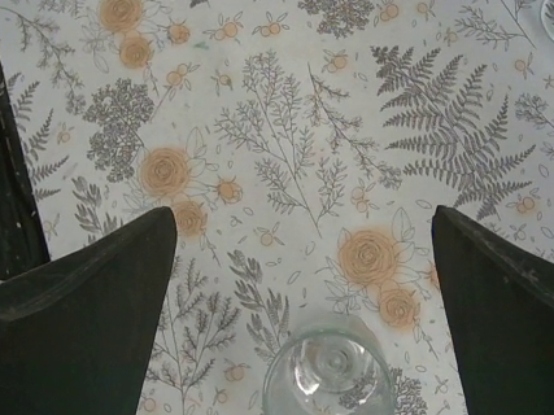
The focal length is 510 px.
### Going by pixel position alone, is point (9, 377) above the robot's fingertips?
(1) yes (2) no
2

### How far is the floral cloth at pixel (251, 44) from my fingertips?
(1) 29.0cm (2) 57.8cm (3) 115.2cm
1

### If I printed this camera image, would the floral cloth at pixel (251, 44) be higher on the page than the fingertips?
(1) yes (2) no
1

